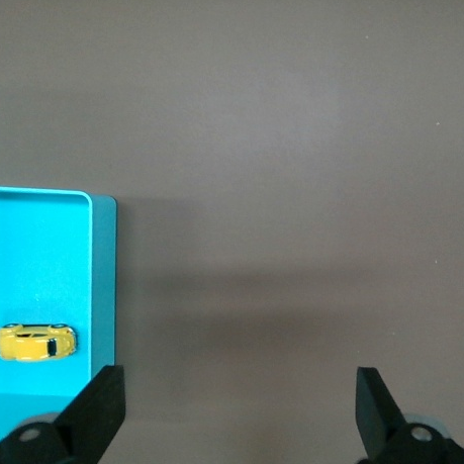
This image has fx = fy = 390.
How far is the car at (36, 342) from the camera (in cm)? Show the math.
Physical size ≈ 5.1 cm
Edges: (36, 325), (36, 361)
Size in the image = 361 - 325 = 36 px
Distance = focal length * physical size / size in the image = 390 * 5.1 / 36 = 55.2 cm
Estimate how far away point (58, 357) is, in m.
0.538
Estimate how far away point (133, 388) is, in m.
0.585
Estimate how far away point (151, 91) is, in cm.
53.5
